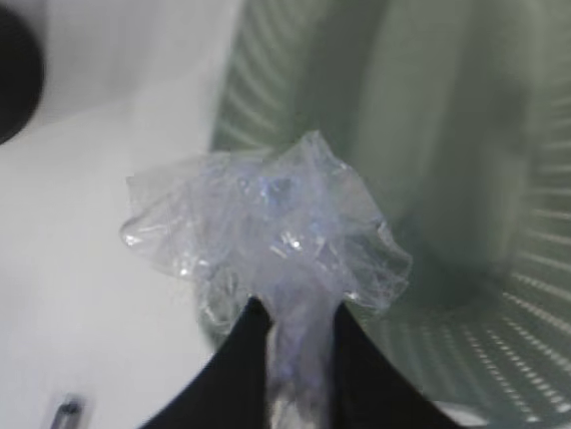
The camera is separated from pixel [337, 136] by 24.9 cm.
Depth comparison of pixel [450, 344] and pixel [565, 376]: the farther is pixel [450, 344].
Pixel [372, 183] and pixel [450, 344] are 8.3 cm apart.
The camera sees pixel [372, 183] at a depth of 24.6 cm.
